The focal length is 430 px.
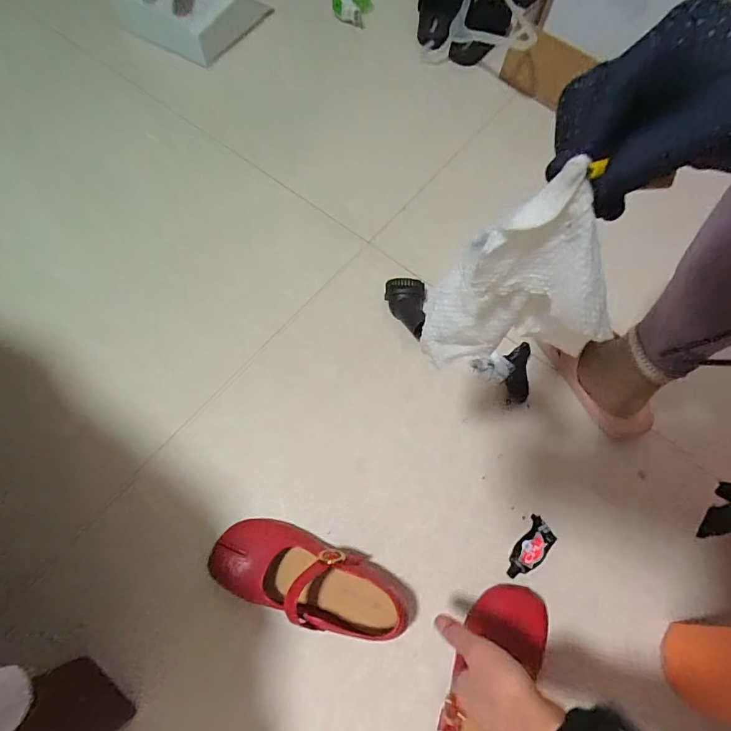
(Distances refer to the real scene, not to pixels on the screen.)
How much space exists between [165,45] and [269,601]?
1.070 m

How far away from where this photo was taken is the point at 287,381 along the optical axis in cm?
69.5

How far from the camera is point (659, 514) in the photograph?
63.6cm

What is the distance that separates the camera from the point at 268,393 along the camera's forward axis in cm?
67.9

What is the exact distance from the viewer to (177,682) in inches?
20.54

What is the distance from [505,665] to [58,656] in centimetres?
49.8

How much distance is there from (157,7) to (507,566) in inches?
46.17

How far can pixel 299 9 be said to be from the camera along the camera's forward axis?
1.024 m

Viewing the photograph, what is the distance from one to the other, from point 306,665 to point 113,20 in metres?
1.192

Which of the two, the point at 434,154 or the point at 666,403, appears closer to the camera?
the point at 666,403

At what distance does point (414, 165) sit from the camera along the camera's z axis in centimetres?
106.8

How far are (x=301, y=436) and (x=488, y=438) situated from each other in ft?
0.930

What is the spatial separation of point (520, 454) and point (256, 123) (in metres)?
0.951

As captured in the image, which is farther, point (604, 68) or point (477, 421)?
point (477, 421)

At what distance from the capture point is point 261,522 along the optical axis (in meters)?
0.564

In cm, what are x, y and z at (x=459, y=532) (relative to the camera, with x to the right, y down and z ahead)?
(13.0, 23.2, 60.1)

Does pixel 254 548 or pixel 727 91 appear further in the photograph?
pixel 254 548

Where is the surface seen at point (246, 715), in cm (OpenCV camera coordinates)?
(-14.2, 41.9, 51.8)

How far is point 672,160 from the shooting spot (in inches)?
7.81

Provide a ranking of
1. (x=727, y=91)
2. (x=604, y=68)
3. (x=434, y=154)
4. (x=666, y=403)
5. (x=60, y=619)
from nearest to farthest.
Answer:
(x=727, y=91), (x=604, y=68), (x=60, y=619), (x=666, y=403), (x=434, y=154)

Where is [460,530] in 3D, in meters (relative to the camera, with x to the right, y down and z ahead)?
(0.132, 0.230, 0.603)

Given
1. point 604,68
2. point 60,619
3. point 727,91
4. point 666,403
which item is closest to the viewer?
point 727,91

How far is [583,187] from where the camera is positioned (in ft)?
0.646
